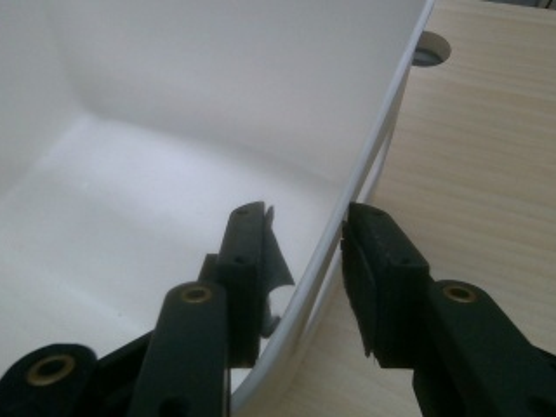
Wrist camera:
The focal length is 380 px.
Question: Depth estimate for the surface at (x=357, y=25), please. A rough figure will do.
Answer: 0.19 meters.

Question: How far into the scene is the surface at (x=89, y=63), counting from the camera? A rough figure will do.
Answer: 0.27 meters.

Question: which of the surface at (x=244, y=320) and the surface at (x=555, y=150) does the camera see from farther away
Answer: The surface at (x=555, y=150).

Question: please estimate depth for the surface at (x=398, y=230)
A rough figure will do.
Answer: 0.09 meters.

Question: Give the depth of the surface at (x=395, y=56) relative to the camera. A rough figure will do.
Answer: 0.19 meters.

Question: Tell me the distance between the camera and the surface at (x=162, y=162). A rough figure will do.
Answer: 0.27 meters.

